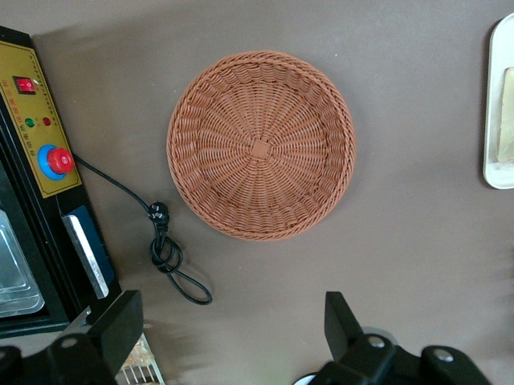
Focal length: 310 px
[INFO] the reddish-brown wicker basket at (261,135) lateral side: right
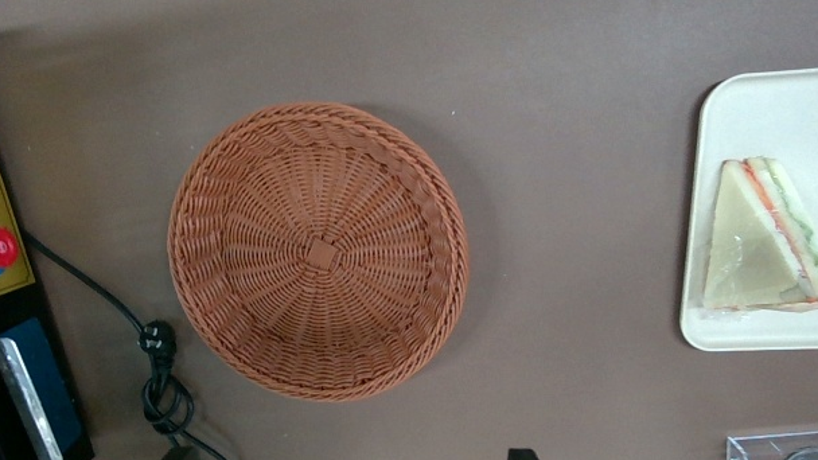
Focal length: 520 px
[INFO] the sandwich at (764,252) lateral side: right
